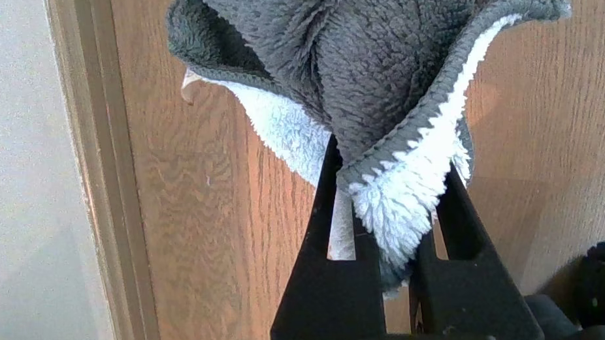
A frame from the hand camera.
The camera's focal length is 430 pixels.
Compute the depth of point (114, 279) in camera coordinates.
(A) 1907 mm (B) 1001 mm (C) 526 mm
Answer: (C) 526 mm
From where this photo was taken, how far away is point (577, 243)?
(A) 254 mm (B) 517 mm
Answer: (B) 517 mm
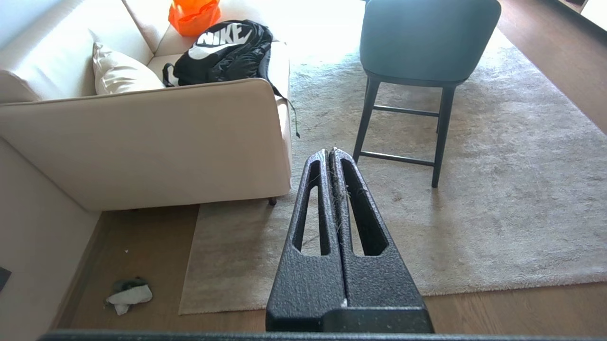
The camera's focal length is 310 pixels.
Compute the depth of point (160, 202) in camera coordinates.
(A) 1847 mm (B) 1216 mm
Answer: (B) 1216 mm
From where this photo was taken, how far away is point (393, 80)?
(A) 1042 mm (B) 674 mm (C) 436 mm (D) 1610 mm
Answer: (A) 1042 mm
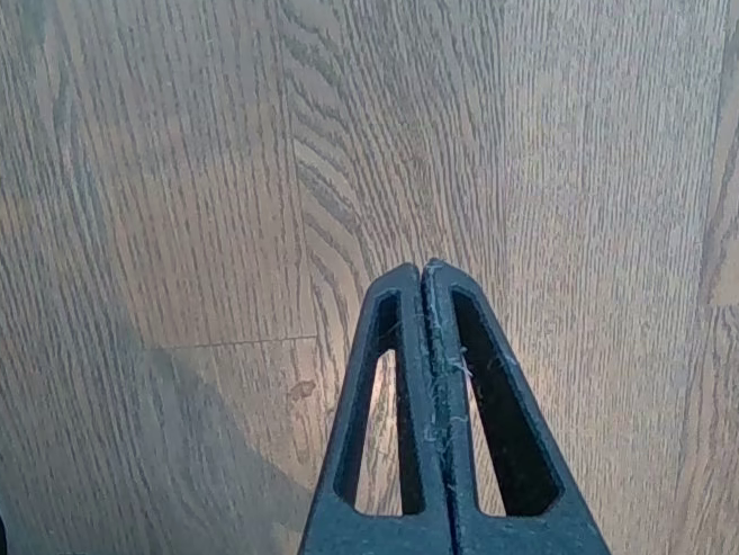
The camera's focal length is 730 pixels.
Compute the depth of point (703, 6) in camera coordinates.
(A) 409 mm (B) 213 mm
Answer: (A) 409 mm
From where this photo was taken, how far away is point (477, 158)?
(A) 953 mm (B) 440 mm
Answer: (B) 440 mm
